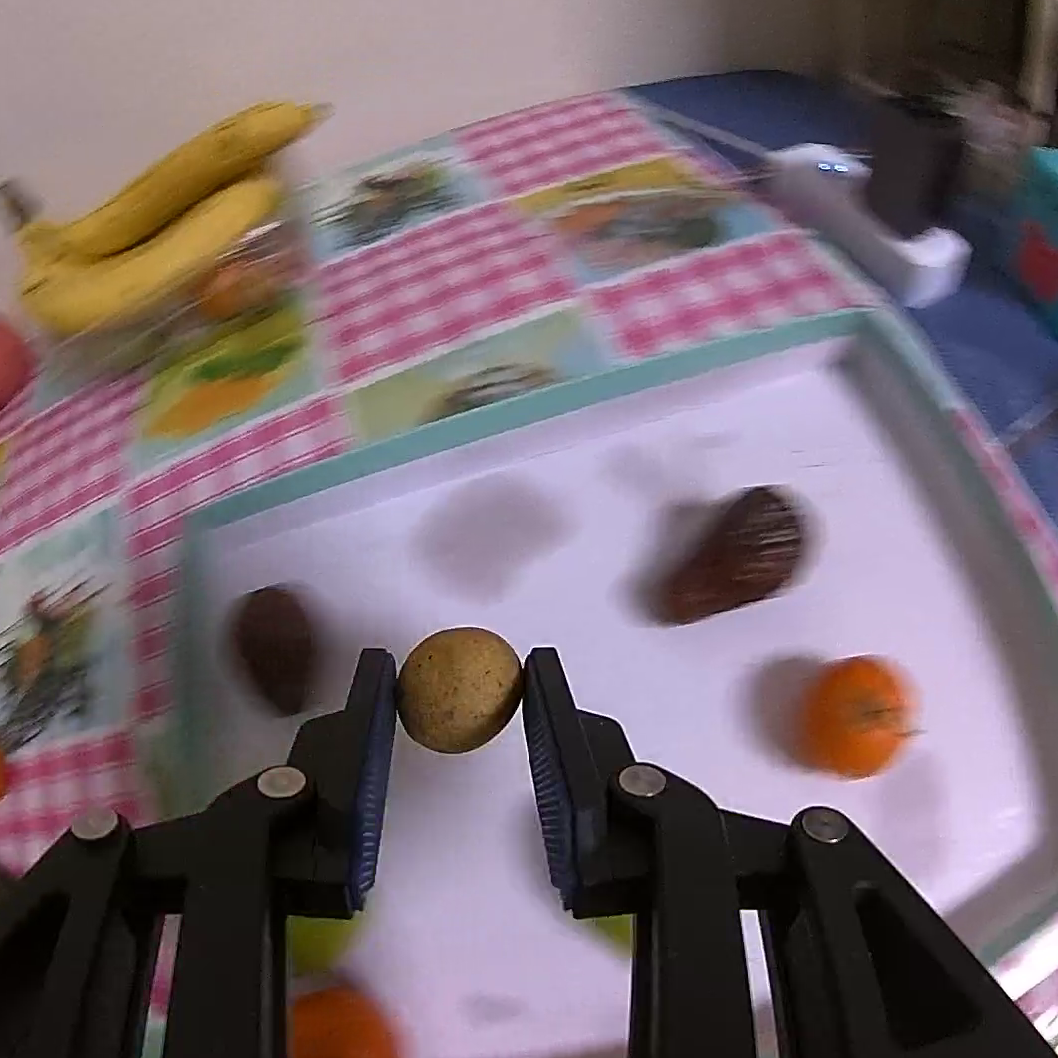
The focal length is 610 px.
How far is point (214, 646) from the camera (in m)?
0.218
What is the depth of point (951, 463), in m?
0.169
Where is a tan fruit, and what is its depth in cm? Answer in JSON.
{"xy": [459, 701], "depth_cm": 11.2}
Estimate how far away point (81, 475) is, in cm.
30.1
